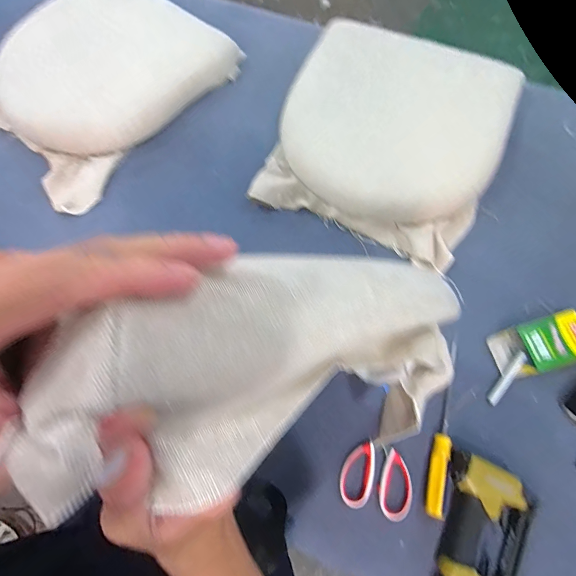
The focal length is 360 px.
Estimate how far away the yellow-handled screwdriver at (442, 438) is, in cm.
58.8
